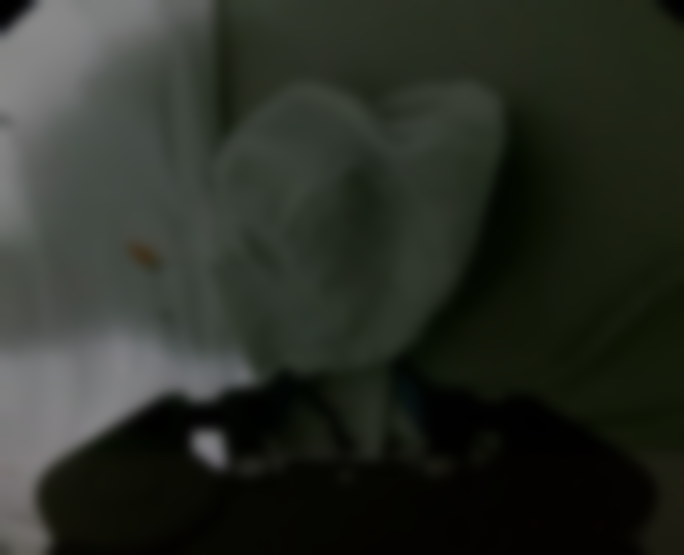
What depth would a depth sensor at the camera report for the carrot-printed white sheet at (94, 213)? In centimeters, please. Depth: 24.9 cm.
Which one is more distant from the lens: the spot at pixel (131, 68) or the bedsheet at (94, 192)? The bedsheet at (94, 192) is more distant.
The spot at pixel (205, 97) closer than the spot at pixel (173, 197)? yes
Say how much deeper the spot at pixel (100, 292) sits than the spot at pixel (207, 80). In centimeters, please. It's 8.1 cm farther away.
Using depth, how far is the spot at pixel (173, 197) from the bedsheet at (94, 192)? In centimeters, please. Close to 9.6 cm.
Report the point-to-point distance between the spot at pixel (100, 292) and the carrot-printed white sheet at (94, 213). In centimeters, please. Roughly 10.9 cm in a straight line.
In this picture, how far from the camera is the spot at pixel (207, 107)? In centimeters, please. I'd say 24.9 cm.
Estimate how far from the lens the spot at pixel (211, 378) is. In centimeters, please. I'd say 53.7 cm.
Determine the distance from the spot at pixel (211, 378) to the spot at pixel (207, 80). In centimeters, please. My estimate is 48.7 cm.
